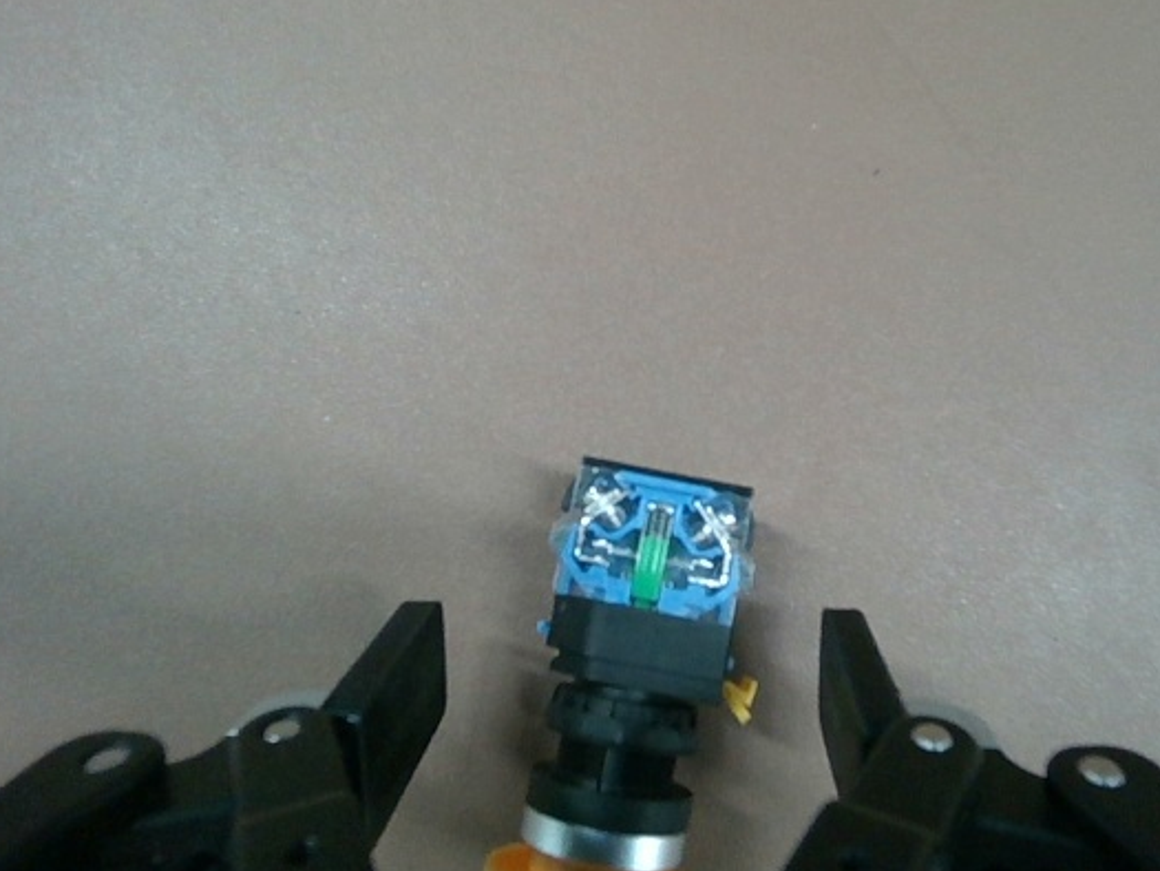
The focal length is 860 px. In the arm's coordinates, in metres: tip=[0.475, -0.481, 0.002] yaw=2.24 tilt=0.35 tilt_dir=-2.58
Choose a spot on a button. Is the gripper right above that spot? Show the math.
Button: at (646, 622)
Spot straight below the gripper: (631, 678)
Offset right in the picture ≈ 0.003 m
Offset up in the picture ≈ 0.012 m
Picture right, in the arm's axes = (cos(yaw), sin(yaw)) = (cos(2.24), sin(2.24)) = (-0.620, 0.784)
Picture up, in the arm's axes = (-sin(yaw), cos(yaw)) = (-0.784, -0.620)
Move = offset right × picture right + offset up × picture up = 0.003 × (-0.620, 0.784) + 0.012 × (-0.784, -0.620) = (-0.011, -0.005) m
New position = tip + move = (0.475, -0.481) + (-0.011, -0.005) = (0.464, -0.486) m
Distance to move = √((-0.011)² + (-0.005)²) = 0.012 m
Lined up (within 0.02 m)? 0.012 < 0.02, so yes
